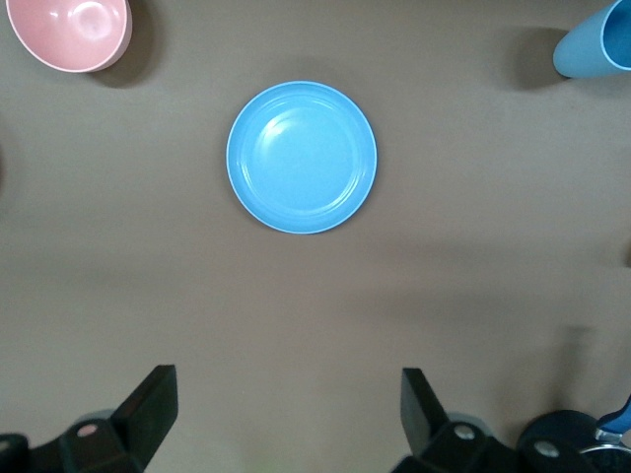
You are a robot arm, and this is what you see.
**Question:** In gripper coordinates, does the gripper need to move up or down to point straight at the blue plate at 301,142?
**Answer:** up

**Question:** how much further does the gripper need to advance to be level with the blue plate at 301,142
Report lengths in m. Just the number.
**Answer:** 0.368

